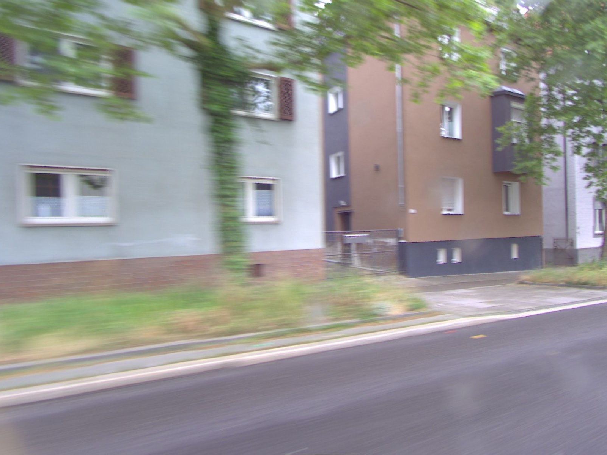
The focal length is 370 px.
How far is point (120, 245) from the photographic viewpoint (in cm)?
996

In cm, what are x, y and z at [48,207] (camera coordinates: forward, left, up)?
(947, 619, 46)

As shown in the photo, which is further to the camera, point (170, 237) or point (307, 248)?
point (307, 248)

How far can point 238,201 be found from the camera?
6.20m

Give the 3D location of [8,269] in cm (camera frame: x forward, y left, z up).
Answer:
(891, 672, -93)

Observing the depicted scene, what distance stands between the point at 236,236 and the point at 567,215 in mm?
22169

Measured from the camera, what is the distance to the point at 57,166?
9418mm

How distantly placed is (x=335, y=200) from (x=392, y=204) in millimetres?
4237

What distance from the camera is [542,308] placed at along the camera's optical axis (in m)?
7.04

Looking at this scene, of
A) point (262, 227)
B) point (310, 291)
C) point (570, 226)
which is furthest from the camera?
point (570, 226)

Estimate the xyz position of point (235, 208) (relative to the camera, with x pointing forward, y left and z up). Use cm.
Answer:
(613, 110, 30)

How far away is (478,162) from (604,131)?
476cm

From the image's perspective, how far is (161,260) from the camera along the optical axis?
34.1 ft

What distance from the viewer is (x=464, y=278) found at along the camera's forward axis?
13537 mm

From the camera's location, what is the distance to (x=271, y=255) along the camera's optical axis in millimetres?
11919

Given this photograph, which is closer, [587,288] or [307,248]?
[587,288]

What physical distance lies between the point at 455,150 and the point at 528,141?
166 inches

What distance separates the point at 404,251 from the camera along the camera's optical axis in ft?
47.7

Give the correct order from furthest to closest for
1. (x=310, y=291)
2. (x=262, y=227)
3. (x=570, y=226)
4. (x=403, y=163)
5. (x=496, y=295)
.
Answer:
(x=570, y=226) > (x=403, y=163) > (x=262, y=227) > (x=496, y=295) > (x=310, y=291)

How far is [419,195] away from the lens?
14.7 metres

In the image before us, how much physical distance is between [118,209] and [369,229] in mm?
8540

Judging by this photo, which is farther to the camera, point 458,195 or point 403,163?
point 458,195

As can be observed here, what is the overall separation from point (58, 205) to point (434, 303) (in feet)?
30.1
